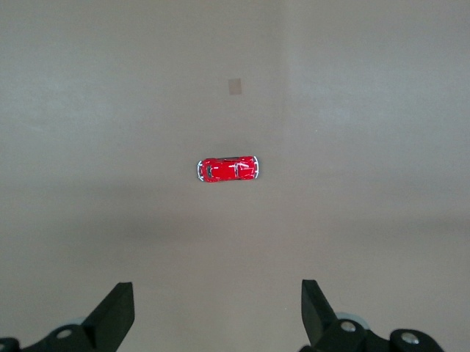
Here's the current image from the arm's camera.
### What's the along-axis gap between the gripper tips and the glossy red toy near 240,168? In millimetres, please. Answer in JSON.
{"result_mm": 378}

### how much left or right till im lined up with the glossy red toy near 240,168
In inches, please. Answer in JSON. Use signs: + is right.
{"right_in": 0.6}

